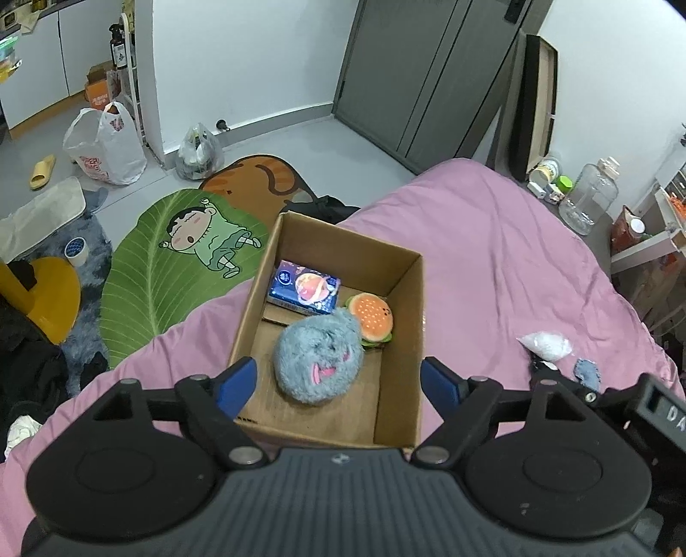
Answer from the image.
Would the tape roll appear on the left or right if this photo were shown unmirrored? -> Left.
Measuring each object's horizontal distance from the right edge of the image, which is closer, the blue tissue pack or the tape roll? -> The blue tissue pack.
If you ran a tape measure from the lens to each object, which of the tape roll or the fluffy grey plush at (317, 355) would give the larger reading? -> The tape roll.
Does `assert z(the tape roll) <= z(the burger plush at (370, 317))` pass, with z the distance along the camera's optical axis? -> No.
